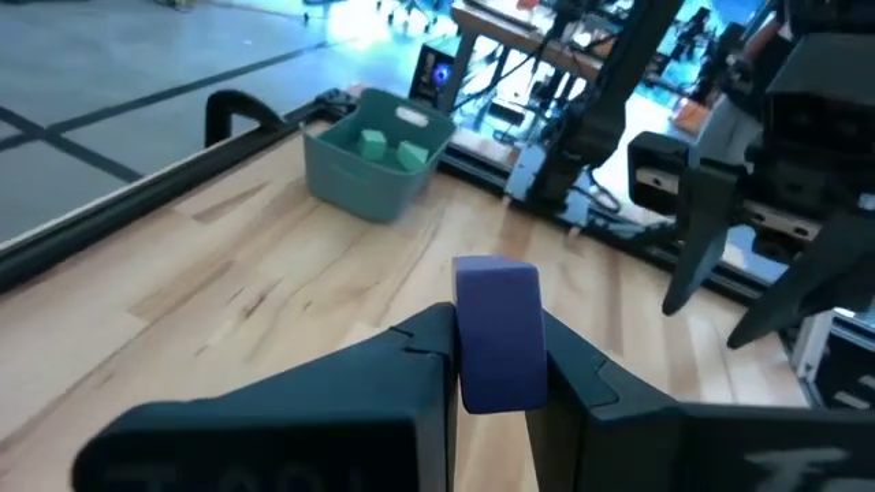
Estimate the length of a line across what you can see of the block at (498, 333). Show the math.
Real size ≈ 1.5 cm
Endpoints: (459, 336), (542, 330)
Apparent size = √((542 - 459)² + (336 - 330)²) = 83 px
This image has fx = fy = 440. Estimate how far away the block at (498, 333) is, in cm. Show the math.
Distance from the camera = focal length · real size / apparent size = 440 · 1.5 / 83 = 8.0 cm
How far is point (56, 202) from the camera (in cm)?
143.5
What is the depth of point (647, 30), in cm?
50.3
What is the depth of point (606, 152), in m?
0.588
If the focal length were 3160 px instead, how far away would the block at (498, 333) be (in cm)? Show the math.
Distance from the camera = focal length · real size / apparent size = 3160 · 1.5 / 83 = 57.1 cm
